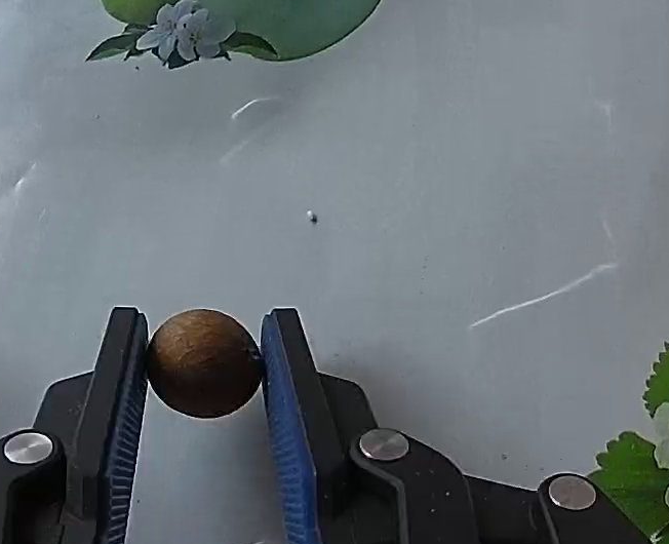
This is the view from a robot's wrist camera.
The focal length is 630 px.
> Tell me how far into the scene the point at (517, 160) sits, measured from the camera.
6.3 in or so.
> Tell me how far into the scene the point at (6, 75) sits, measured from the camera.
7.2 in or so.
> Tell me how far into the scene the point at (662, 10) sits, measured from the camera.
6.5 in or so.
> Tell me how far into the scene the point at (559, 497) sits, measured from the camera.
3.0 in or so.
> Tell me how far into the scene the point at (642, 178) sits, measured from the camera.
6.0 in or so.
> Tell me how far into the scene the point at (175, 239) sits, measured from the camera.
6.5 in or so.
